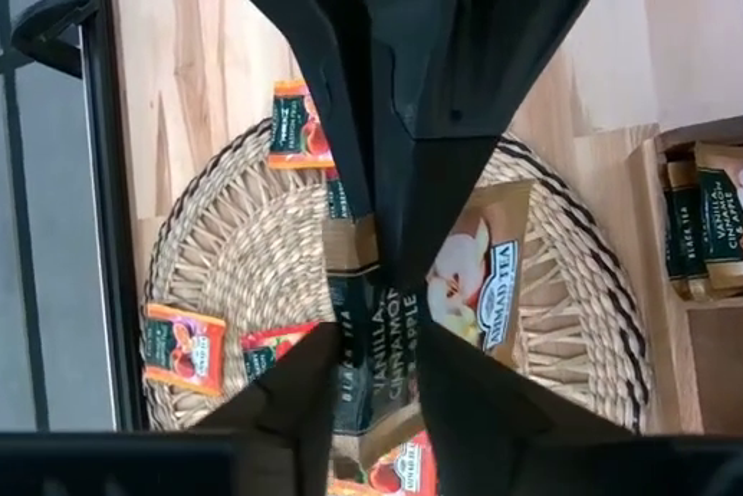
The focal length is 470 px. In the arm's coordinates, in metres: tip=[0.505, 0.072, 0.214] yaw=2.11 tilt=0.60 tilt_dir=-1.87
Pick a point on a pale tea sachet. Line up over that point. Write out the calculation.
Pale tea sachet: at (449, 308)
Where the gripper would land: (379, 344)
Offset right in the picture ≈ 0.012 m
Offset up in the picture ≈ 0.008 m
Picture right, in the arm's axes = (cos(yaw), sin(yaw)) = (cos(2.11), sin(2.11)) = (-0.513, 0.858)
Picture up, in the arm's axes = (-sin(yaw), cos(yaw)) = (-0.858, -0.513)
Move = offset right × picture right + offset up × picture up = 0.012 × (-0.513, 0.858) + 0.008 × (-0.858, -0.513) = (-0.013, 0.006) m
Target = tip + move = (0.505, 0.072) + (-0.013, 0.006) = (0.492, 0.078) m
Length of the move = √((-0.013)² + 0.006²) = 0.014 m
Already lined up (within 0.02 m)? 0.014 < 0.02, so yes
